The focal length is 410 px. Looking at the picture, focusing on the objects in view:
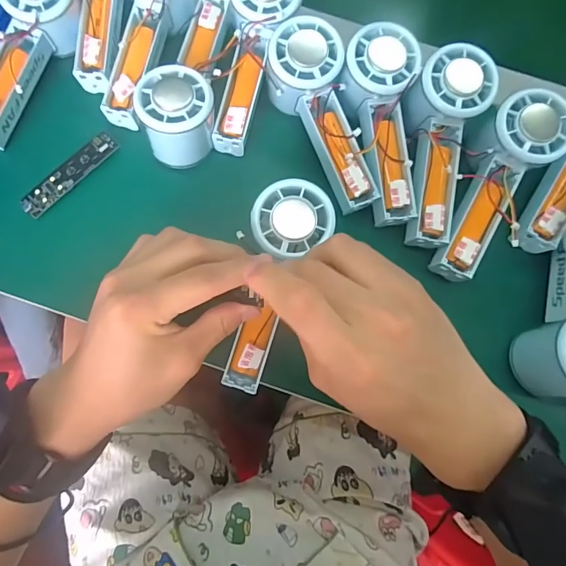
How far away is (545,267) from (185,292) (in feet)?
0.97

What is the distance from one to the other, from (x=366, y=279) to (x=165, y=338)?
11.4 cm

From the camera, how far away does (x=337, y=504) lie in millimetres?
444

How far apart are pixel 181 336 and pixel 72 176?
0.626ft

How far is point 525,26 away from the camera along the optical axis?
1.04 meters

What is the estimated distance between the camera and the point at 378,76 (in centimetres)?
31.6

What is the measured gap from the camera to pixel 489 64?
31.9cm

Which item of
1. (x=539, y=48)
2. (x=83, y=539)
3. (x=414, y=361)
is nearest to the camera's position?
(x=414, y=361)

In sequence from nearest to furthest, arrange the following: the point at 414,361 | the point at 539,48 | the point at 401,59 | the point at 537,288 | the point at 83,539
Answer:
the point at 414,361
the point at 401,59
the point at 537,288
the point at 83,539
the point at 539,48

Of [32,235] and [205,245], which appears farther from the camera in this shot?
[32,235]

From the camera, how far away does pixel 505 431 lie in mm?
233

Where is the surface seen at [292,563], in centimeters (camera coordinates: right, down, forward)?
(0.8, 28.9, 44.5)

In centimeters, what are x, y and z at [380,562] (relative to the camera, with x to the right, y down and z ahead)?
(9.3, 27.2, 42.7)

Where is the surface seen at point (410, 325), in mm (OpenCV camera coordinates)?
(61, 20, 209)

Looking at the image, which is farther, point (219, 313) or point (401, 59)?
point (401, 59)

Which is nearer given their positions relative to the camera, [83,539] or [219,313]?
[219,313]

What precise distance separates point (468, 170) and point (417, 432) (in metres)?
0.24

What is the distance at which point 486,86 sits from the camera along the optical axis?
1.055ft

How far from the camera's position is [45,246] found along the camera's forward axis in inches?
18.08

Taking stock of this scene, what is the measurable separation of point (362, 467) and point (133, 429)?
0.837 feet

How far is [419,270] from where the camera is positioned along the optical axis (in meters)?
0.35

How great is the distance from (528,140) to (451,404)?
21.3 centimetres

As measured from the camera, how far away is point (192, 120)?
29.3 cm
